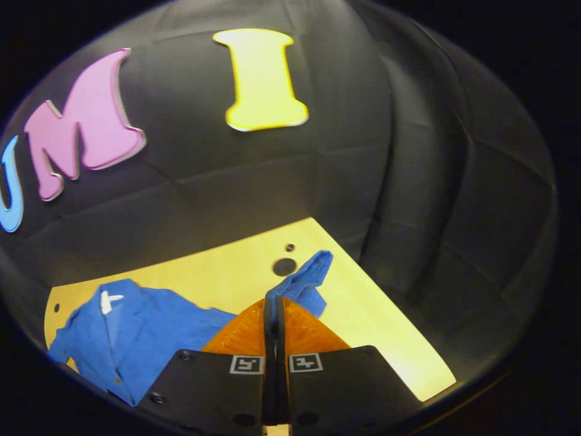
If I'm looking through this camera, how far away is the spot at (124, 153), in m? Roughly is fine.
0.26 metres
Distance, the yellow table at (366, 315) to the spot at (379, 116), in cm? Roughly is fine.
60 centimetres
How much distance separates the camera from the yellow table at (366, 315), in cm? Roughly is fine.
29 centimetres
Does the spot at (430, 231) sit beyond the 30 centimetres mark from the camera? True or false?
true
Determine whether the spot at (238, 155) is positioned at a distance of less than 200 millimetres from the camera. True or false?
false
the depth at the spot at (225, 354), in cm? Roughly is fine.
6 centimetres
